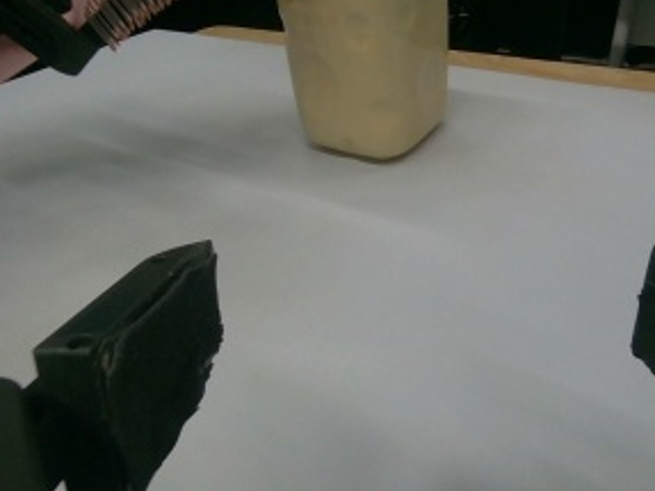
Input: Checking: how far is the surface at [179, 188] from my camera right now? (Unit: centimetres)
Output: 32.7
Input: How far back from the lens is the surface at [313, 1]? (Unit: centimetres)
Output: 26.8
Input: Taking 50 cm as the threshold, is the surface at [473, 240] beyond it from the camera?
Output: no
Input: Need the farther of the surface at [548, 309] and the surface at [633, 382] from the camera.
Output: surface at [548, 309]
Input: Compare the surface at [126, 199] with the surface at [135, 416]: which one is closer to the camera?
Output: surface at [135, 416]
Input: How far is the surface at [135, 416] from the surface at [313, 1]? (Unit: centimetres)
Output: 25.2
